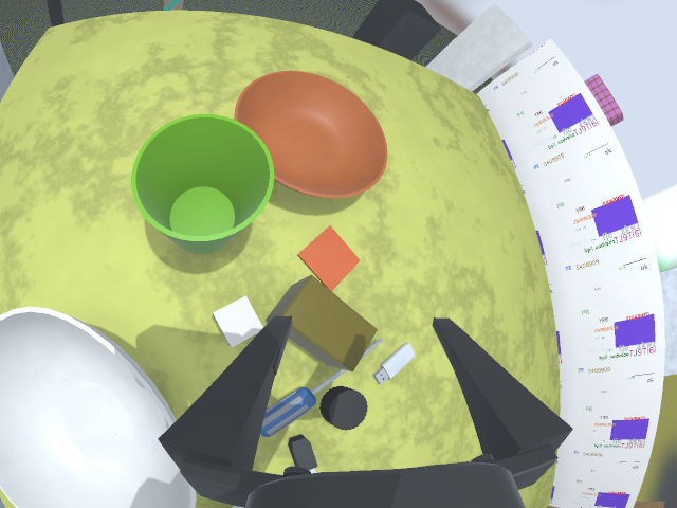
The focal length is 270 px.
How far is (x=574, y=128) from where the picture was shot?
0.383 meters

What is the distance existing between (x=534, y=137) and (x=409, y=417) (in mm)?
629

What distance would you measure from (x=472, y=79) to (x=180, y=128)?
1.559m

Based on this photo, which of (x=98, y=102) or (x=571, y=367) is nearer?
(x=98, y=102)

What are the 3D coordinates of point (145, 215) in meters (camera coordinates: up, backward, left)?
(0.021, -0.121, 0.104)

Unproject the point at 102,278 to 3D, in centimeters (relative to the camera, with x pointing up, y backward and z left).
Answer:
(-2.0, -15.8, 18.7)

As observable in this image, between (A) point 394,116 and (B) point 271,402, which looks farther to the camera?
(A) point 394,116

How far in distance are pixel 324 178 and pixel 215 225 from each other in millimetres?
120

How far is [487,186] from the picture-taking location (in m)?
0.439

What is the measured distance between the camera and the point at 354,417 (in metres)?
0.204

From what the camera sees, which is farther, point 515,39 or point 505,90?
point 515,39

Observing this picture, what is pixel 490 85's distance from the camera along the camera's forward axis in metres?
0.546

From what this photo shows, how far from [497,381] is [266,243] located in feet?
0.663

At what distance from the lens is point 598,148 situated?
346 mm

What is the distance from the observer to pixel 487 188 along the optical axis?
437 millimetres

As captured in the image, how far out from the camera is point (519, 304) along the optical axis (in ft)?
1.317

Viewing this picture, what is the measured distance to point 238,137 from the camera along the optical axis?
0.167 m

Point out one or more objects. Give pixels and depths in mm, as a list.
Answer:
- cup [202,180]: 205 mm
- tile [329,258]: 252 mm
- cap [344,407]: 202 mm
- plug [303,453]: 181 mm
- block [325,324]: 184 mm
- screwdriver [296,404]: 187 mm
